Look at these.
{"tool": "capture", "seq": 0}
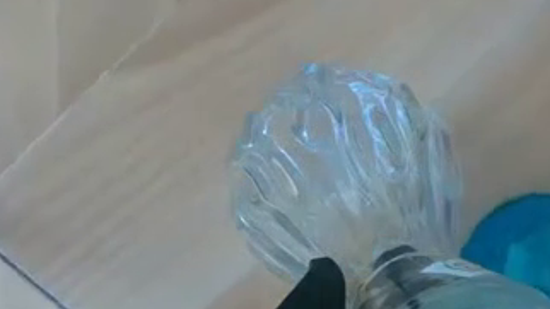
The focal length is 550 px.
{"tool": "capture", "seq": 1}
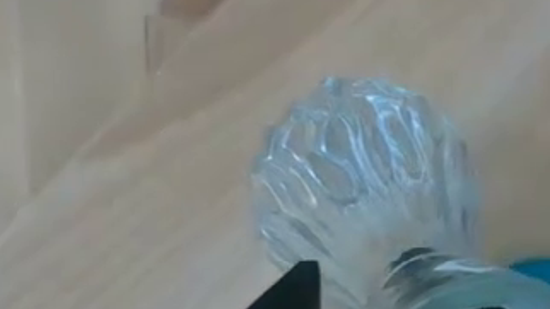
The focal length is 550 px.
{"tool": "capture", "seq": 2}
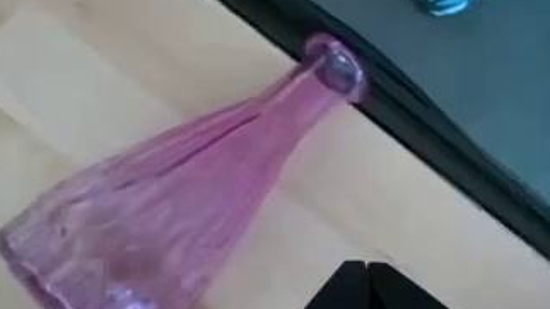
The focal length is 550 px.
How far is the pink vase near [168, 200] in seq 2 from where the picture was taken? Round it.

About 20 cm

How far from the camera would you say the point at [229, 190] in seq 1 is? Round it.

About 19 cm

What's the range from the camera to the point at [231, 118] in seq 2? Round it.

About 22 cm

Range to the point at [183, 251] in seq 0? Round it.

About 21 cm

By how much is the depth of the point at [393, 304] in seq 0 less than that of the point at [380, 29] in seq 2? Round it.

18 cm

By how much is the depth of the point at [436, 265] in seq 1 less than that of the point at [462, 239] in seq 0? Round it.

11 cm

